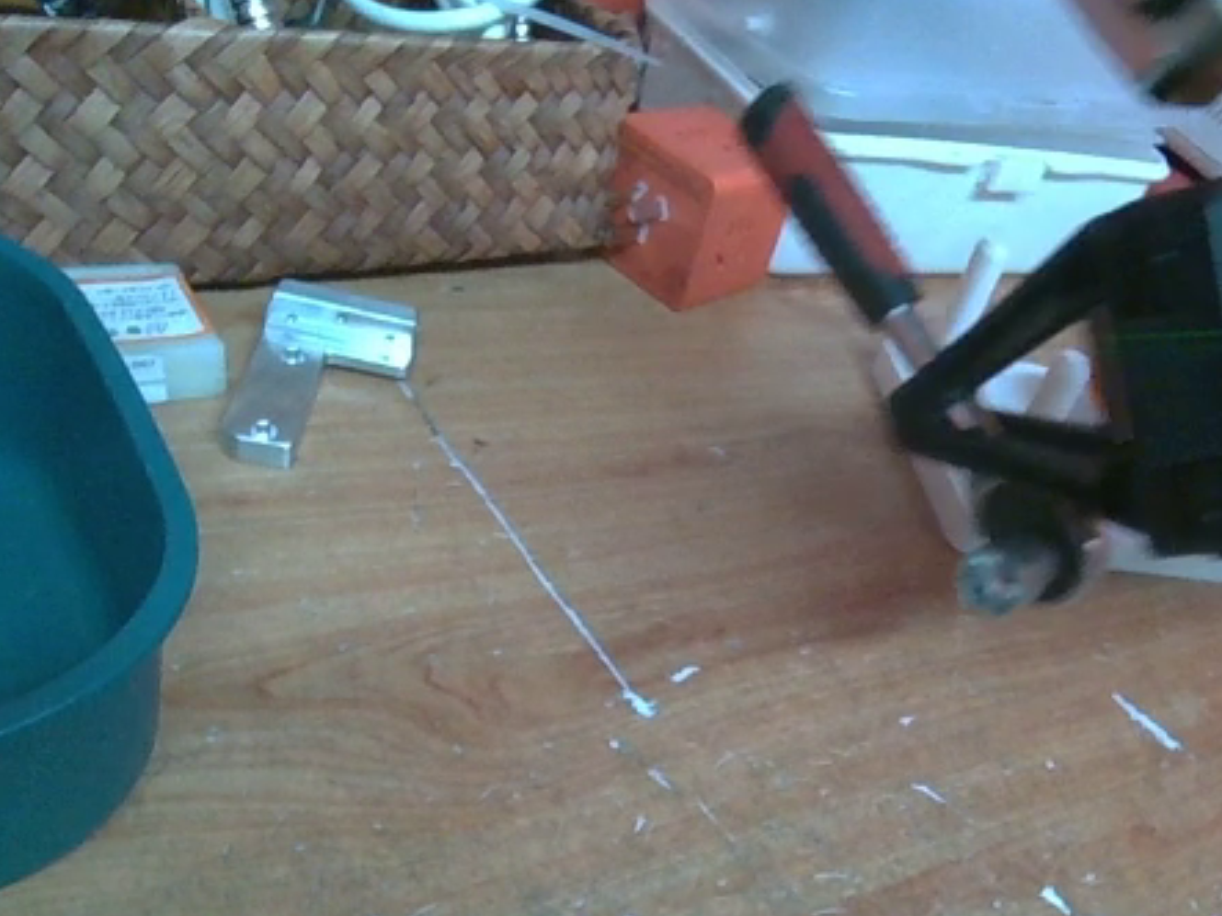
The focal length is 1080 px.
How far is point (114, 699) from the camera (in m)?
0.189
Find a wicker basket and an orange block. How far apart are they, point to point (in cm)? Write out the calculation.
Wicker basket: at (224, 92), depth ≈ 31.5 cm
Orange block: at (693, 202), depth ≈ 42.1 cm
Gap in the image plane ≈ 13.2 cm
Depth gap = 42.1 - 31.5 = 10.6 cm
Distance = √(gap in the image plane² + depth gap²) = √(13.2² + 10.6²) = 16.9 cm
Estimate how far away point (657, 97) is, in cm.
52.0
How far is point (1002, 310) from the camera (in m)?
0.226
